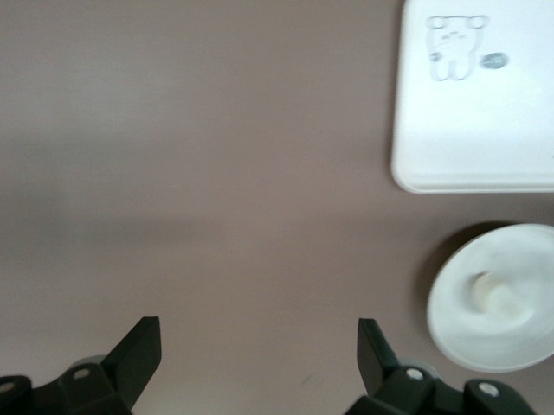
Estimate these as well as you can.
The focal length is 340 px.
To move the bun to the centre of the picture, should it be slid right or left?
left

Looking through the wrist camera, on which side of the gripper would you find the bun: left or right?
right

